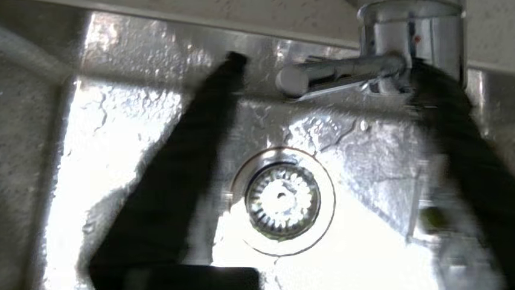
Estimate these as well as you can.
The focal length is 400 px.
[request] How far should the jaws open to grab the drain strainer located at column 281, row 210, in centimetres? Just the number.
[reply] 10.7
